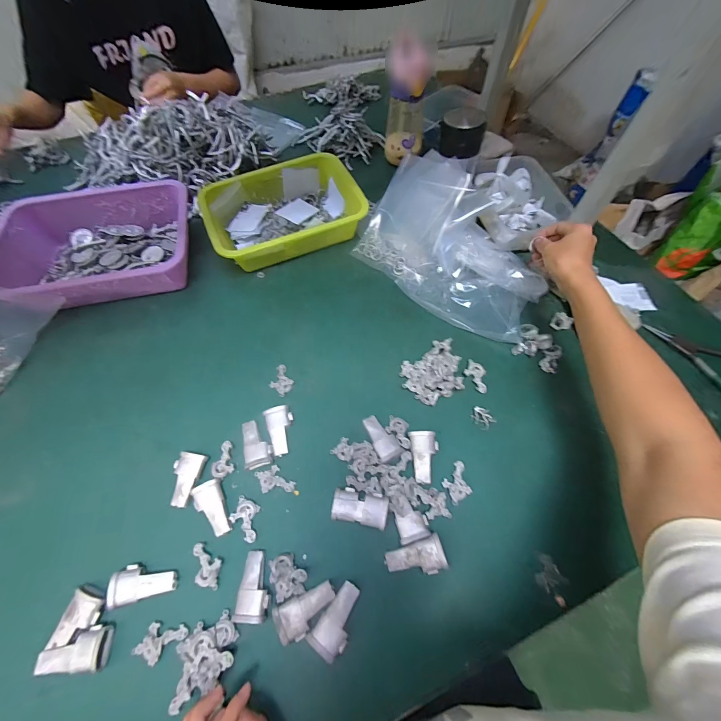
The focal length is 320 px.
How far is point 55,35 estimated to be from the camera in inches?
28.37

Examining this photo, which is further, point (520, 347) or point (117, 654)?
point (520, 347)

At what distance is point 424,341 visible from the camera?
0.499 m

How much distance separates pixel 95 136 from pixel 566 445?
3.306 ft

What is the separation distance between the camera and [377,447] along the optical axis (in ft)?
1.343

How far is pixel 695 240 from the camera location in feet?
3.580

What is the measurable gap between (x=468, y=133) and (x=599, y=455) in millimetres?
479

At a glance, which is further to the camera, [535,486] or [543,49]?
[543,49]

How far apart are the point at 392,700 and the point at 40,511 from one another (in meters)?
0.470

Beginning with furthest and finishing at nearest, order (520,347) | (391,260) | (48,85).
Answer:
(48,85) > (391,260) > (520,347)

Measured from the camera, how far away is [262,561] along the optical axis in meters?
0.360

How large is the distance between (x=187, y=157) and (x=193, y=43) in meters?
0.507

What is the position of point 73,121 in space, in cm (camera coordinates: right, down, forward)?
(-105.2, -87.6, 116.9)

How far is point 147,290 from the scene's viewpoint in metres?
0.540

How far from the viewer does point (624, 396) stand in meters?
0.315

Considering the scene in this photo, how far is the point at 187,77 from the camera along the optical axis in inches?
30.48

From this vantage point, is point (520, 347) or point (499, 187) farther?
point (499, 187)

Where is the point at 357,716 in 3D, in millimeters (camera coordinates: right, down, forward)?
(-3, 337, 301)

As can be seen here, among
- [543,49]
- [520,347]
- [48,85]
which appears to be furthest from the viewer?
[543,49]

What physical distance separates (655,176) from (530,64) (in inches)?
37.77

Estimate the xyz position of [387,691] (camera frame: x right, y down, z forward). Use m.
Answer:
(0.026, 0.320, 0.308)

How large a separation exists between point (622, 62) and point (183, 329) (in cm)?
232.0

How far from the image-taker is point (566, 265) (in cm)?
39.7
